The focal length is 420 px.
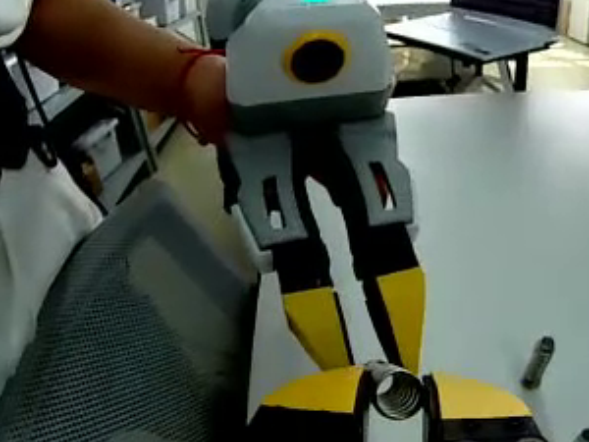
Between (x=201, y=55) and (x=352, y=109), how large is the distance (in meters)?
0.123

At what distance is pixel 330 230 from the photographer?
49.0 cm

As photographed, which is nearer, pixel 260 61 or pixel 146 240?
pixel 260 61

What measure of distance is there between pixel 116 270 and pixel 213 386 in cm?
12.8

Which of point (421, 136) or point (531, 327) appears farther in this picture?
point (421, 136)

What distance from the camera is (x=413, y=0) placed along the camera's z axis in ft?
6.726

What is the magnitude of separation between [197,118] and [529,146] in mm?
535

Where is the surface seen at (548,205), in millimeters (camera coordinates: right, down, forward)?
(316, -14, 453)

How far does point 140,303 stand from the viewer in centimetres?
32.7

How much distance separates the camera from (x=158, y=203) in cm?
36.7

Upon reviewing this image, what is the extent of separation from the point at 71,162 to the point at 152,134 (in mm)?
693

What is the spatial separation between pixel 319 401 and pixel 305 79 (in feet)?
0.421

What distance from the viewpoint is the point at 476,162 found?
0.556 meters

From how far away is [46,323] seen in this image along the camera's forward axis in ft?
0.815

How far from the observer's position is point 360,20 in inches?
6.03

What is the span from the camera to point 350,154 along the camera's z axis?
19.5 centimetres

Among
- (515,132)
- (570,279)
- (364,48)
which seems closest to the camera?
(364,48)

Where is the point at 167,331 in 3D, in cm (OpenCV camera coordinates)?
(-11.1, 9.4, 34.0)

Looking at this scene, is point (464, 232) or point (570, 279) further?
point (464, 232)

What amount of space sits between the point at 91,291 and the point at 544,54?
420.1 cm

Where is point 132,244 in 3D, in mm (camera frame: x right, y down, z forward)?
(-141, 23, 342)

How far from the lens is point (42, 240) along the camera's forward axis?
23.3 centimetres

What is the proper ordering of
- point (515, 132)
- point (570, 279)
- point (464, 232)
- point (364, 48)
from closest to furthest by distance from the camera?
1. point (364, 48)
2. point (570, 279)
3. point (464, 232)
4. point (515, 132)
